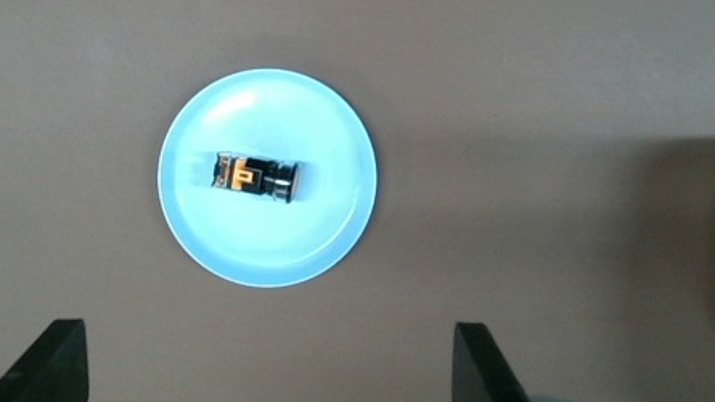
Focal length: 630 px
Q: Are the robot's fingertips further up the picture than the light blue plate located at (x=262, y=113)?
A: No.
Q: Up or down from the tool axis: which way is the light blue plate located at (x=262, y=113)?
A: Up.
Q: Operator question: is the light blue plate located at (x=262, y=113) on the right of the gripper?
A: No.
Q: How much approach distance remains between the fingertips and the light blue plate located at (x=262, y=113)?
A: 380mm forward.
